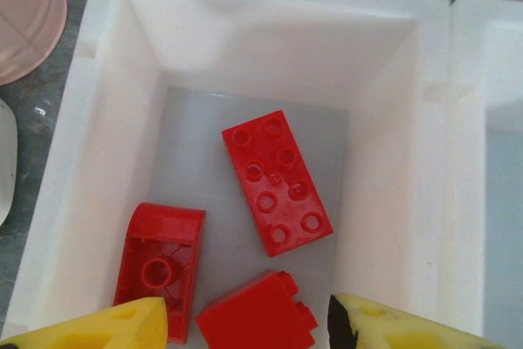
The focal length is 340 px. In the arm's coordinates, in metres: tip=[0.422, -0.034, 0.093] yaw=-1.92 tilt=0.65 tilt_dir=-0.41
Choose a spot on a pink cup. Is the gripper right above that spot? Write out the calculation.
Pink cup: pixel (15, 14)
Going straight down, the gripper lands at: (240, 294)
Error right in the picture ≈ -0.107 m
Error up in the picture ≈ 0.131 m
Picture right, in the arm's axes = (cos(yaw), sin(yaw)) = (cos(-1.92), sin(-1.92)) = (-0.342, -0.940)
Picture up, in the arm's axes = (-sin(yaw), cos(yaw)) = (0.940, -0.342)
Move = error right · picture right + error up · picture up = -0.107 · (-0.342, -0.940) + 0.131 · (0.940, -0.342) = (0.160, 0.056) m
New position = tip + move = (0.422, -0.034) + (0.160, 0.056) = (0.582, 0.022) m
Length of the move = √(0.160² + 0.056²) = 0.170 m
Lined up (within 0.02 m)? 0.170 ≥ 0.02, so no
